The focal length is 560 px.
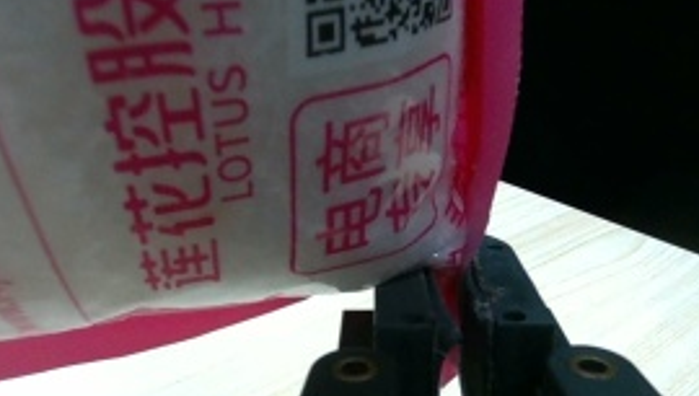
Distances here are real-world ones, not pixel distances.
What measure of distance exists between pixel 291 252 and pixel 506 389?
0.120 feet

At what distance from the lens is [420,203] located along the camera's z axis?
0.080 meters

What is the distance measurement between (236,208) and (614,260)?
30.6 cm

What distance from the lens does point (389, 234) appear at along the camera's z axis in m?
0.081

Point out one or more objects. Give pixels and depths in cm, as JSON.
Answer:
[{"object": "white packet", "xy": [143, 122], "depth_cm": 6.1}]

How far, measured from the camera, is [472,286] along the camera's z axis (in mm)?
86

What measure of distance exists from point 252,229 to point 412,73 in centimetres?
2.8

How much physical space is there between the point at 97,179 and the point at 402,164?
36 mm

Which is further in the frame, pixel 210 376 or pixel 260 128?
pixel 210 376

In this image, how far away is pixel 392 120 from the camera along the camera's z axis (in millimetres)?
70

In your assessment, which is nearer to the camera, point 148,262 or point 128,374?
point 148,262

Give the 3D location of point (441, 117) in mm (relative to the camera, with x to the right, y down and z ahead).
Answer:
(12, -11, 76)

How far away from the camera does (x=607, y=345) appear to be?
0.790 feet

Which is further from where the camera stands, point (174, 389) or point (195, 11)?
point (174, 389)

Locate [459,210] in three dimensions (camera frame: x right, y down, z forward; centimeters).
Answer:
(1.8, 0.2, 8.8)

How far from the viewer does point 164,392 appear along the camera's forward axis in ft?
0.707

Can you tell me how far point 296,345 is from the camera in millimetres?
244

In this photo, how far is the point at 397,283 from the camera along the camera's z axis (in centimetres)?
8.7
